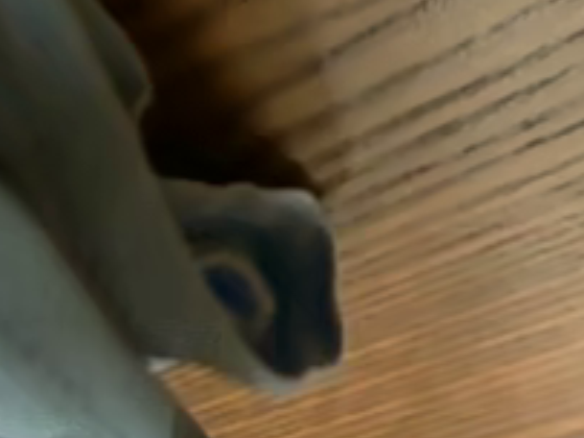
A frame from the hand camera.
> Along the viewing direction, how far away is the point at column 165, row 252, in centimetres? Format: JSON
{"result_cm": 11.4}
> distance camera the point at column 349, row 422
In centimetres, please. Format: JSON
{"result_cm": 17.1}
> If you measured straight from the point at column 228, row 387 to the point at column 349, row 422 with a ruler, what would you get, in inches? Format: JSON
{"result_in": 0.9}
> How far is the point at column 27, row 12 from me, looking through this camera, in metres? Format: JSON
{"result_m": 0.097}
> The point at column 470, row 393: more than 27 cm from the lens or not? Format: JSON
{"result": false}
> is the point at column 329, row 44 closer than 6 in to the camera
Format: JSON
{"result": true}
